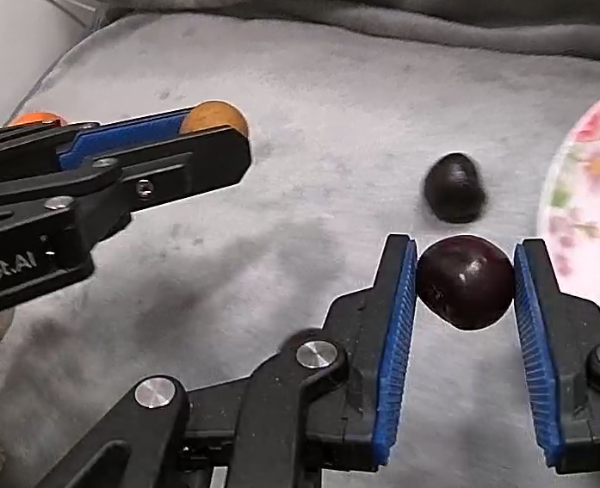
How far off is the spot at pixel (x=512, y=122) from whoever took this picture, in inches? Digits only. 9.0
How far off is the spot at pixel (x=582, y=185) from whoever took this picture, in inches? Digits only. 6.7
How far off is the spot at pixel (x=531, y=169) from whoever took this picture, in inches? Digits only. 8.3
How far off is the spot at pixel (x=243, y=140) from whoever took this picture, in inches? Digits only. 6.5
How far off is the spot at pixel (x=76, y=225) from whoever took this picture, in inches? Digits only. 4.5
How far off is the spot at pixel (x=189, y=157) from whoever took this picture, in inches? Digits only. 6.1
